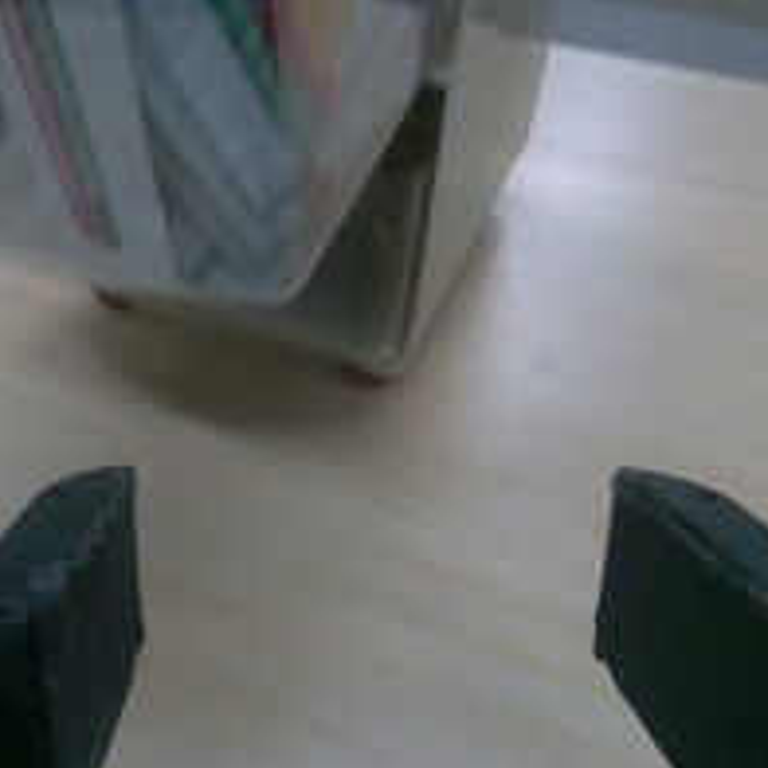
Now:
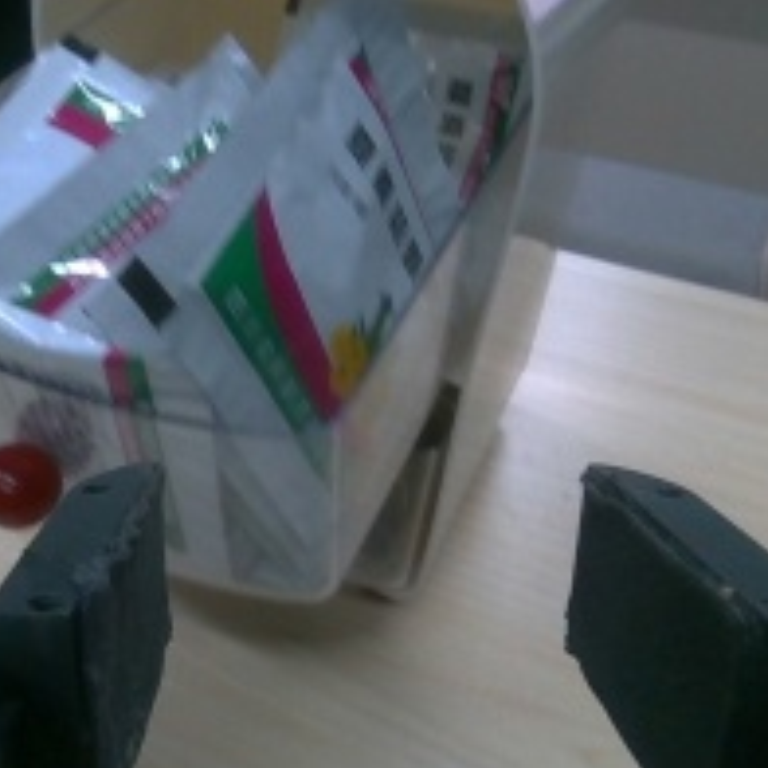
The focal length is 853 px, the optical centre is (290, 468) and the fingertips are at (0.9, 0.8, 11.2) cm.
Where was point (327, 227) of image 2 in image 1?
out of view
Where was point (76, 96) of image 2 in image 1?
out of view
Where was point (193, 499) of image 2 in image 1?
[118, 156]
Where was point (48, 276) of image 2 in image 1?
out of view
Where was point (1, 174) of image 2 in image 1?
out of view
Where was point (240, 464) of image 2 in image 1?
[167, 81]
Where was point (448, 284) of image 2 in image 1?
out of view
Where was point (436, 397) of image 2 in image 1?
[418, 94]
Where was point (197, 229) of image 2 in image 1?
out of view
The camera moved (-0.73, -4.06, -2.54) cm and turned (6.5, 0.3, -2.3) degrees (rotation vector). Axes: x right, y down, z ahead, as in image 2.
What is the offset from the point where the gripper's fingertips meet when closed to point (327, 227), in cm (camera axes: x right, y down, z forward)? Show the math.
In image 1: out of view, so can't triangulate
Depth by eye ~ 15.0 cm
Right of the camera = (x - centre x) * depth / focal length = (327 - 290) * 15.0 / 853 = 0.7 cm
Down from the camera = (y - centre y) * depth / focal length = (227 - 468) * 15.0 / 853 = -4.2 cm
From the fingertips = (right, down, depth) - fingertips = (0.7, -4.2, 15.0) - (0.9, 0.8, 11.2) = (-0.2, -5.0, 3.8) cm
If I closed now, would that point be between the fingertips? no
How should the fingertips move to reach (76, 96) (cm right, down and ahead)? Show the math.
In image 1: out of view, so can't triangulate
Depth by eye ~ 19.6 cm
Right of the camera = (x - centre x) * depth / focal length = (76 - 290) * 19.6 / 853 = -4.9 cm
Down from the camera = (y - centre y) * depth / focal length = (96 - 468) * 19.6 / 853 = -8.5 cm
From the fingertips = (right, down, depth) - fingertips = (-4.9, -8.5, 19.6) - (0.9, 0.8, 11.2) = (-5.8, -9.3, 8.4) cm
If I closed now, would that point be between the fingertips? no
